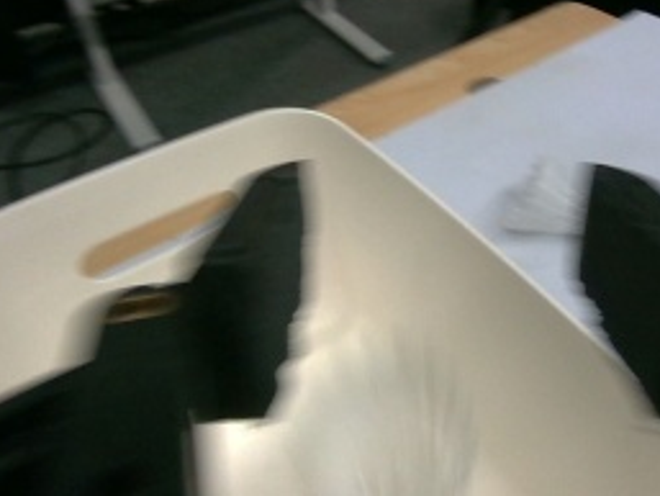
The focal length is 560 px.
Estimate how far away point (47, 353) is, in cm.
26.3
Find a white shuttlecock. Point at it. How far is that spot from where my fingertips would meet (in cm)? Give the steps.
Where the fingertips would meet: at (444, 221), depth ≈ 11.2 cm
White shuttlecock: at (545, 201), depth ≈ 38.4 cm
Ahead = object depth - fingertip depth = 38.4 - 11.2 = 27.2 cm
Right of the fingertips ≈ 9.6 cm
Down from the fingertips ≈ 0.3 cm
Distance = √(ahead² + right² + down²) = √(27.2² + 9.6² + 0.3²) = 28.8 cm
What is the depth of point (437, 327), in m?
0.275
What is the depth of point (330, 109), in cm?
57.0
